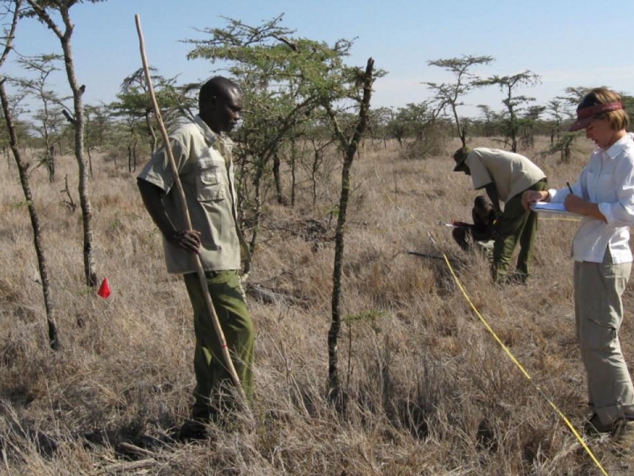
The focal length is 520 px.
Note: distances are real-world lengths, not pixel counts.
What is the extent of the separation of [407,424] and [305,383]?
552mm

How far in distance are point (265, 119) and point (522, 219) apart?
2.58 m

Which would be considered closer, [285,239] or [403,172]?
[285,239]

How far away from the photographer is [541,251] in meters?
5.46

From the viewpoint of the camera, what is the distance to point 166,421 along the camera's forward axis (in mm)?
2818

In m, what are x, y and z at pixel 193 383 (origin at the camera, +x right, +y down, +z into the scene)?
(-0.70, 0.83, 3.03)

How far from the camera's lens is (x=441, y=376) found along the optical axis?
268 centimetres

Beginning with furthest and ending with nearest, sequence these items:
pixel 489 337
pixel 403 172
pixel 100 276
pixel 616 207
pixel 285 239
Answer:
pixel 403 172 > pixel 285 239 > pixel 100 276 > pixel 489 337 > pixel 616 207

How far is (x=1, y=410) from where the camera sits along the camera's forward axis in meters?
3.12

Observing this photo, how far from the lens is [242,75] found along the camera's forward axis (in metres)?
5.71

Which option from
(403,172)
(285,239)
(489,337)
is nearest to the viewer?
(489,337)

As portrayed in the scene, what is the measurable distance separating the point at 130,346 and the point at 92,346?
0.30 meters

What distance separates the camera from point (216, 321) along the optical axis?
2.30m

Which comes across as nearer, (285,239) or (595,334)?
(595,334)

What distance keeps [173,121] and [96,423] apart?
12.1 meters

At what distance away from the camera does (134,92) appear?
31.4 ft

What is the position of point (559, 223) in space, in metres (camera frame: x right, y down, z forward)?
(3.14, -0.19, 6.58)

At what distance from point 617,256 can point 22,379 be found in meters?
3.48

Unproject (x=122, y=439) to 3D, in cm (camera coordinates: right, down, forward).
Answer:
(-98, 102, 273)

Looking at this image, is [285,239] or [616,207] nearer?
[616,207]

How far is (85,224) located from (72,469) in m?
2.25

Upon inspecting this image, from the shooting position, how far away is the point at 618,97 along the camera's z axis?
2.25 m

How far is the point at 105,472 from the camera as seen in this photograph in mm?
2374
